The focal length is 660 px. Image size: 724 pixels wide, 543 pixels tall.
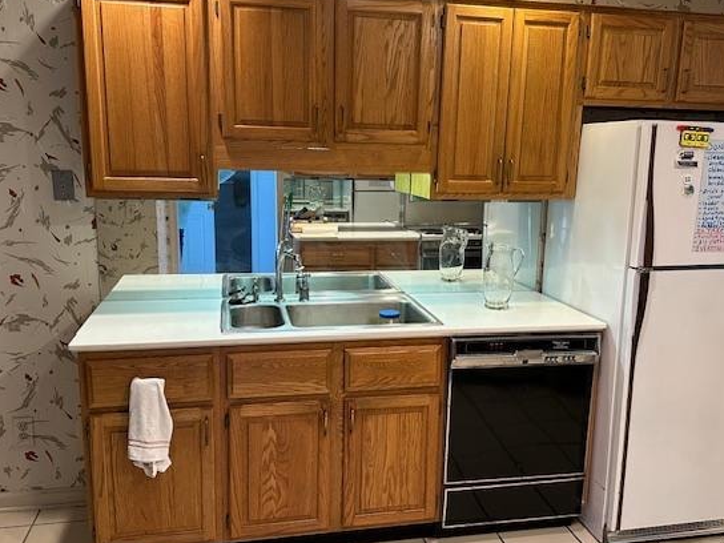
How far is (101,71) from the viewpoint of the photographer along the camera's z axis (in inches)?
92.1

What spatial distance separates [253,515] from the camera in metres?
2.46

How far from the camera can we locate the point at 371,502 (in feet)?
8.36

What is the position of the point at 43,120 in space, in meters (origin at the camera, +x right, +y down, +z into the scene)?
(-1.25, -0.59, 2.65)

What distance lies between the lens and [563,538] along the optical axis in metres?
2.69

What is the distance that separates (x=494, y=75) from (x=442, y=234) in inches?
33.6

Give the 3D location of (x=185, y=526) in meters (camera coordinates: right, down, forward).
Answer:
(-0.64, 0.92, 2.41)

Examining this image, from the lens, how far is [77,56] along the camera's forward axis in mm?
2344

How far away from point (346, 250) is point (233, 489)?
1203mm

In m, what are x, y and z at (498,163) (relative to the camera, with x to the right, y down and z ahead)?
(0.55, -0.44, 2.67)

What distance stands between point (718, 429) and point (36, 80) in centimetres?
300

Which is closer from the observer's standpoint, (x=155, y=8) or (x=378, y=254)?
(x=155, y=8)

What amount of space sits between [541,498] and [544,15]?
1.93 meters

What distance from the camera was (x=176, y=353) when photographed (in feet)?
7.53

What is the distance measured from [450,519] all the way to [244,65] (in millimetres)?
1906

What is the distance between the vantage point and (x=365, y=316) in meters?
2.94

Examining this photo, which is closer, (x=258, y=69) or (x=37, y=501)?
(x=258, y=69)

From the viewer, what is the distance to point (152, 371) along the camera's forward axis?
7.49 feet

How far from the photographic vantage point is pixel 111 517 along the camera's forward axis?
2.34m

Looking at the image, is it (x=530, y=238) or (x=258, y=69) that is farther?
(x=530, y=238)

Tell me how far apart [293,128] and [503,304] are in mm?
1128
